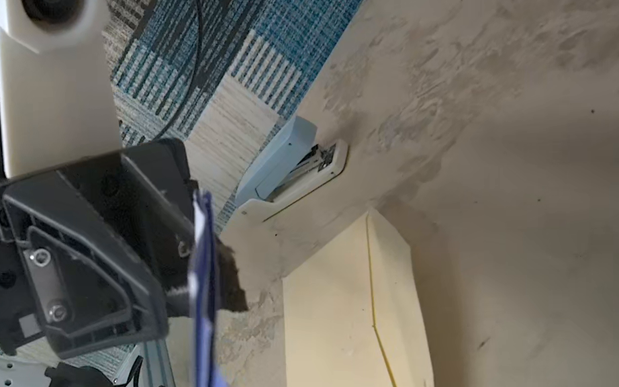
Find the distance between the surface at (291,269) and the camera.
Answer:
18.7 in
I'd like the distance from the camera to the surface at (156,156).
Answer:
7.4 in
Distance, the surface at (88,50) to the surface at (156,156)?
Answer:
1.8 in
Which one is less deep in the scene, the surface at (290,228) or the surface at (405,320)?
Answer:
The surface at (405,320)
